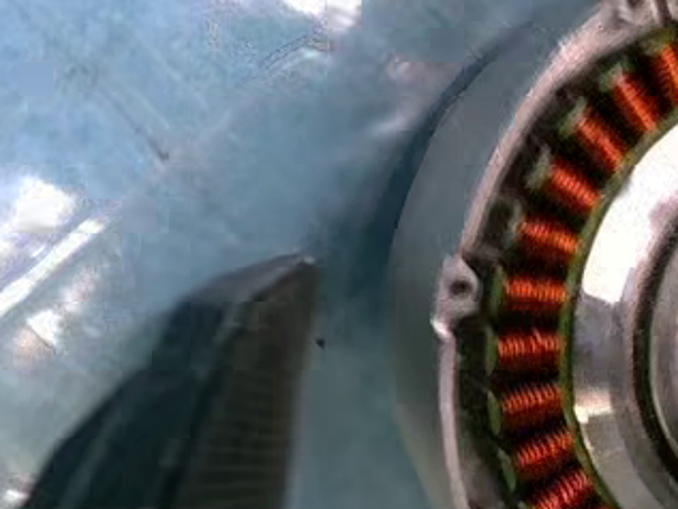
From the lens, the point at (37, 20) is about 0.096 m away.
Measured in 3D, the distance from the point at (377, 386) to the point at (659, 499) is 0.037 m.
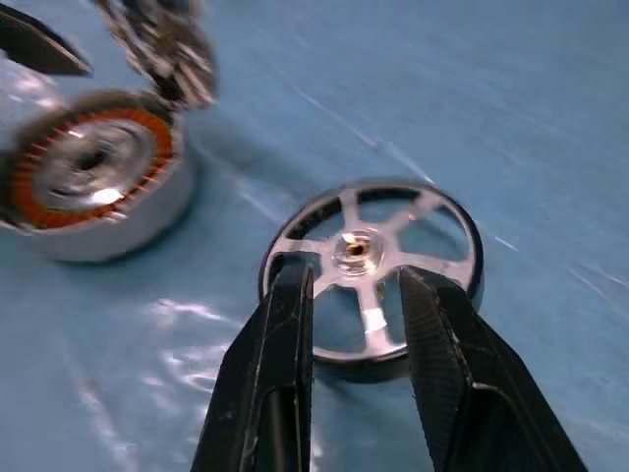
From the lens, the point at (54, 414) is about 0.143 m away.
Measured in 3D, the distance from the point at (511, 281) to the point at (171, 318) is 0.138 m.
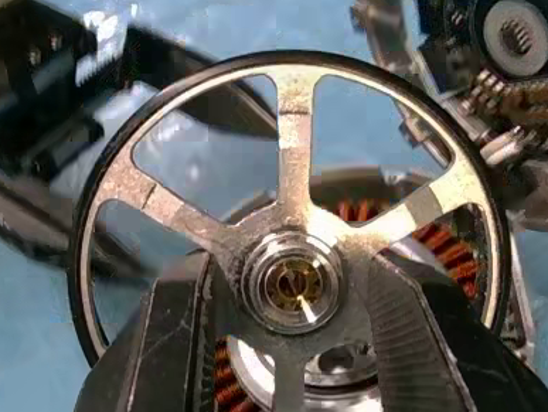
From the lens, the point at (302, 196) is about 0.096 m away.
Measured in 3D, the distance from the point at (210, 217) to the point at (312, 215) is 0.017 m.
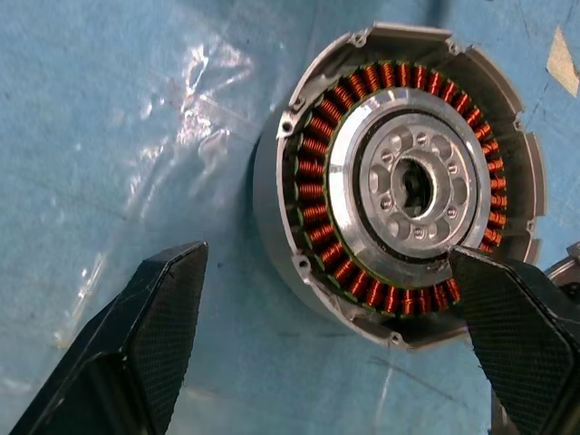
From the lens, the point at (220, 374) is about 0.109 m away.
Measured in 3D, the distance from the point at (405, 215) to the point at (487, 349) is 0.044 m.
